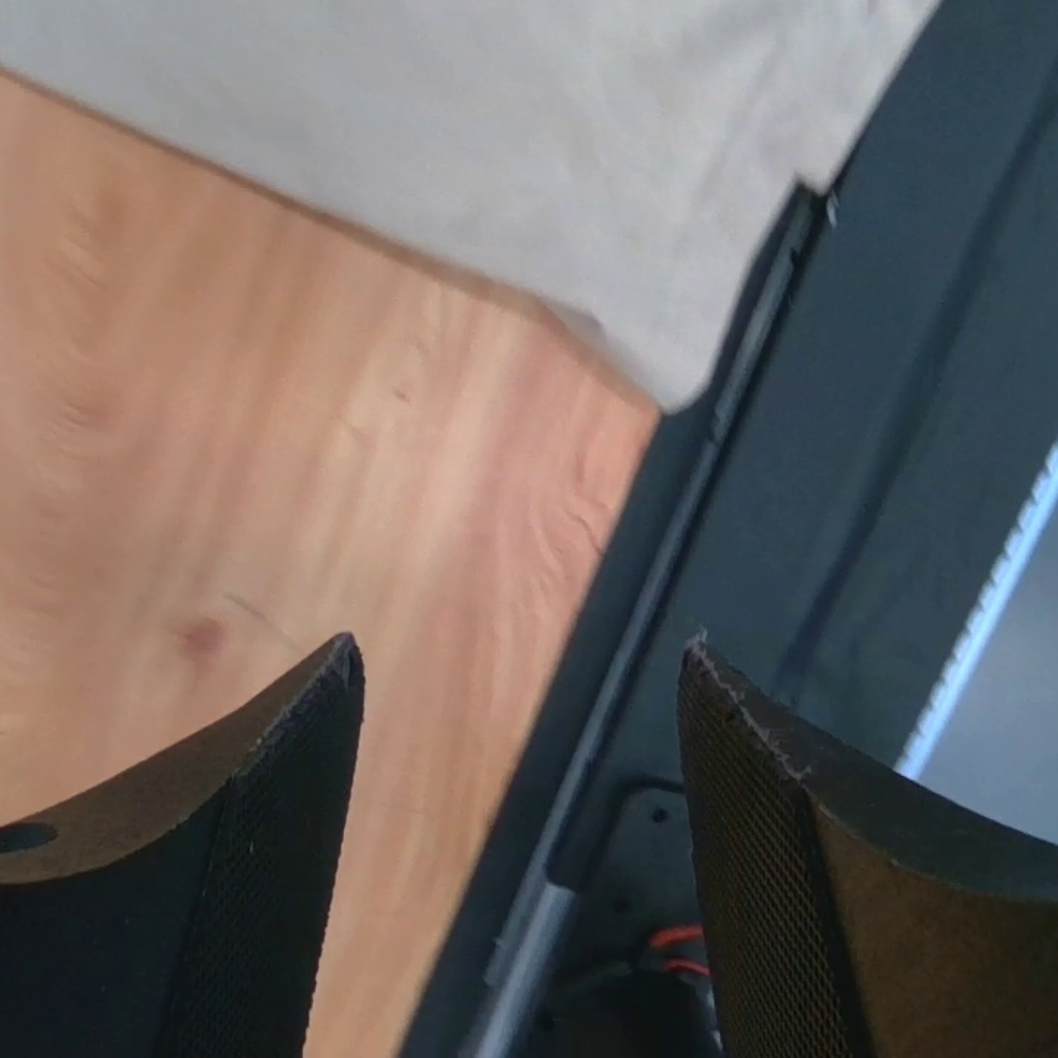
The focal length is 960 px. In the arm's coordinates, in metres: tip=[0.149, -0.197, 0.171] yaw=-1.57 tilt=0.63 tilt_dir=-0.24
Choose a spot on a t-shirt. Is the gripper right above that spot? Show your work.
T-shirt: at (451, 132)
Going straight down, the gripper lands at: (436, 466)
Error right in the picture ≈ 0.006 m
Error up in the picture ≈ 0.098 m
Picture right, in the arm's axes = (cos(yaw), sin(yaw)) = (cos(-1.57), sin(-1.57)) = (0.001, -1.000)
Picture up, in the arm's axes = (-sin(yaw), cos(yaw)) = (1.000, 0.001)
Move = error right × picture right + error up × picture up = 0.006 × (0.001, -1.000) + 0.098 × (1.000, 0.001) = (0.098, -0.006) m
New position = tip + move = (0.149, -0.197) + (0.098, -0.006) = (0.247, -0.203) m
Length of the move = √(0.098² + (-0.006)²) = 0.098 m
Lined up (within 0.02 m)? 0.098 ≥ 0.02, so no
